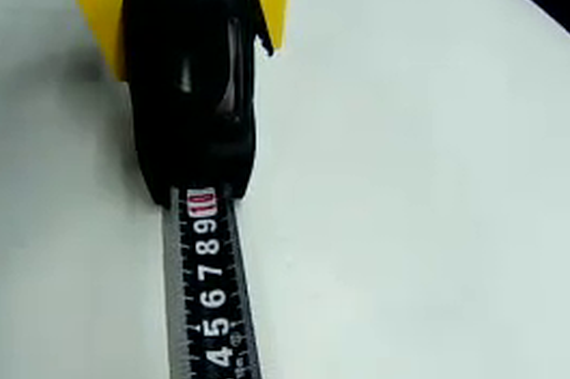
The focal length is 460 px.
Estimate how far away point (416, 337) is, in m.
0.143
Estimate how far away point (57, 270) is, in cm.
16.2
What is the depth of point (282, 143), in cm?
20.0
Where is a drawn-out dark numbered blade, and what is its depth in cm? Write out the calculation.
Position in the image: (220, 371)
Edges: (178, 349), (252, 337)
Apparent span = sqrt((252 - 178)**2 + (349 - 337)**2) = 75 px
Real span ~ 2.2 cm
Depth = focal length * real span / apparent span = 460 * 2.2 / 75 = 13.5 cm
